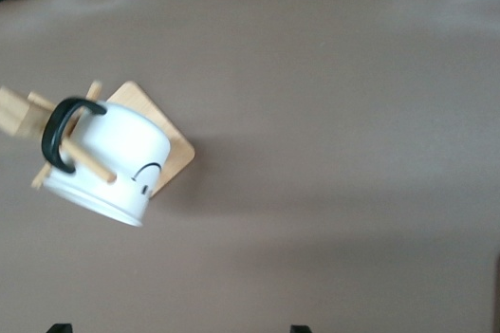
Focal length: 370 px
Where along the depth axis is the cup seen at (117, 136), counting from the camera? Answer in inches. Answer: 11.9
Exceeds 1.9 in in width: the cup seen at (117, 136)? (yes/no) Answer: yes
